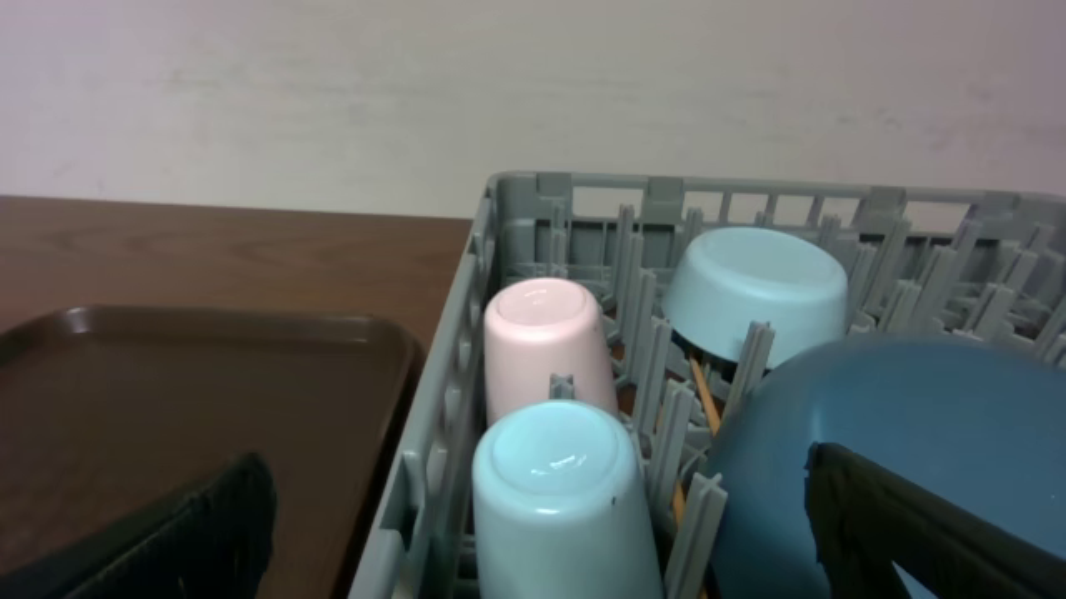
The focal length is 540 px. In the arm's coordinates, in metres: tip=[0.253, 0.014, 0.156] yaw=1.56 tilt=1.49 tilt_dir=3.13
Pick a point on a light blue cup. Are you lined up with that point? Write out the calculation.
Light blue cup: pixel (563, 539)
Spot straight below the gripper: below the picture
Offset right in the picture ≈ 0.012 m
Offset up in the picture ≈ 0.042 m
Picture right, in the arm's axes = (cos(yaw), sin(yaw)) = (cos(1.56), sin(1.56)) = (0.011, 1.000)
Picture up, in the arm's axes = (-sin(yaw), cos(yaw)) = (-1.000, 0.011)
Move = offset right * picture right + offset up * picture up = 0.012 * (0.011, 1.000) + 0.042 * (-1.000, 0.011) = (-0.042, 0.012) m
New position = tip + move = (0.253, 0.014) + (-0.042, 0.012) = (0.211, 0.026) m
Length of the move = sqrt((-0.042)^2 + 0.012^2) = 0.044 m
Lined up (within 0.02 m)? 0.044 >= 0.02, so no
